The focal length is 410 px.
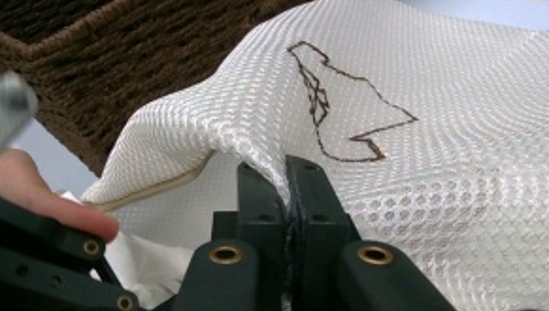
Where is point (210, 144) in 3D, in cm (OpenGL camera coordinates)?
(-1.9, 0.3, -11.7)

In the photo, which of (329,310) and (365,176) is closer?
(329,310)

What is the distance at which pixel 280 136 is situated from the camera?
0.129 meters

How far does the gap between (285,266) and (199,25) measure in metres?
0.213

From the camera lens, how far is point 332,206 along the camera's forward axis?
0.281 ft

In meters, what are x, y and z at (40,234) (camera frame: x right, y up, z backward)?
(-0.073, -0.025, -0.121)

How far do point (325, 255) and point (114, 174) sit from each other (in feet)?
0.361

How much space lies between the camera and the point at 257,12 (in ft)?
0.957

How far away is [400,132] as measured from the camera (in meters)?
0.195

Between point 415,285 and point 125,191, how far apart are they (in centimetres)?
12.7

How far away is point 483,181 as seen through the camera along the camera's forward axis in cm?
12.6

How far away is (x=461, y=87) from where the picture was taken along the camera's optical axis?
247mm

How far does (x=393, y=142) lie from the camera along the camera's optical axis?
185 mm

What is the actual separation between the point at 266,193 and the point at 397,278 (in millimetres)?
36

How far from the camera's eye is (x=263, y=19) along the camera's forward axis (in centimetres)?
29.7

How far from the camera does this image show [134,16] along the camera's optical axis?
23.1cm

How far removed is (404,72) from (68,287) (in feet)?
0.664

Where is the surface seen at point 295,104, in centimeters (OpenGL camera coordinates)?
(0.8, 2.0, -16.1)

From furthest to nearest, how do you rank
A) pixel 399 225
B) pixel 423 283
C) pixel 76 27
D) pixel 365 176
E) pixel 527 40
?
pixel 527 40 → pixel 76 27 → pixel 365 176 → pixel 399 225 → pixel 423 283

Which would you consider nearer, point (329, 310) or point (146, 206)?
point (329, 310)

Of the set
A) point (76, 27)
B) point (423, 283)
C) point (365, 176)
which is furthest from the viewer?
point (76, 27)

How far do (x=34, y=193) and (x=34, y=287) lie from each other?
1.29 inches
